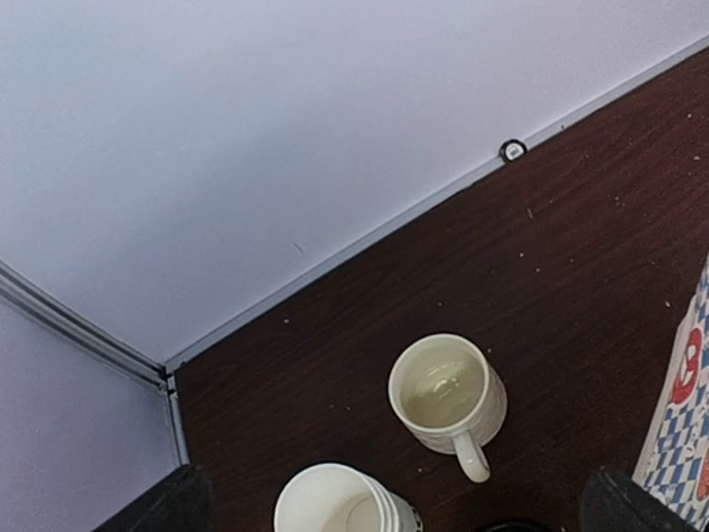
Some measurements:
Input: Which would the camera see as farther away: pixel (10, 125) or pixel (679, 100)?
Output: Pixel (679, 100)
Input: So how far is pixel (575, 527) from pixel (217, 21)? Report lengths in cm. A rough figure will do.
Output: 58 centimeters
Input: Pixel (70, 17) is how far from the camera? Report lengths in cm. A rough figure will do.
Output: 33 centimeters
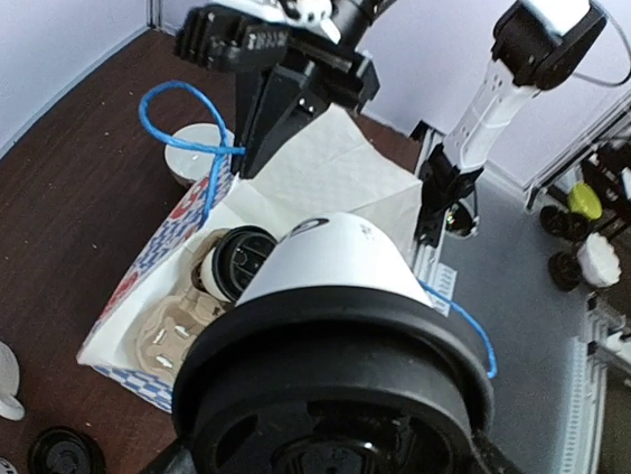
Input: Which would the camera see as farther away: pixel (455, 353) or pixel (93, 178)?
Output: Pixel (93, 178)
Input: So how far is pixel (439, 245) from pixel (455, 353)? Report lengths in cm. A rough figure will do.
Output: 60 centimeters
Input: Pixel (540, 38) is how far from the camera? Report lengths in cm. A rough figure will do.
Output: 32 centimeters
